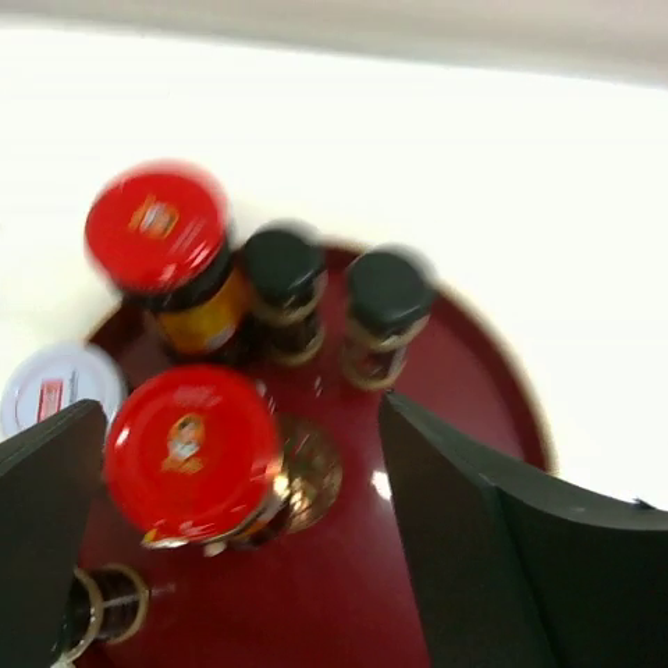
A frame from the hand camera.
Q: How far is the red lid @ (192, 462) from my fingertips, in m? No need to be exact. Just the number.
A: 0.06
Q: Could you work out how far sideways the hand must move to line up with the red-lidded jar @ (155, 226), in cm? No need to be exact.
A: left 4
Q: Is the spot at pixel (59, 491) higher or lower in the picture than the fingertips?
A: Lower
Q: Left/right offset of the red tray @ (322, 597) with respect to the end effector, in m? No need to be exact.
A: right 0.04
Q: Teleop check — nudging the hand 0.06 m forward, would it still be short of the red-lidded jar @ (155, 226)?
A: Yep
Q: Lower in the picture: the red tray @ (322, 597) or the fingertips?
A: The red tray @ (322, 597)
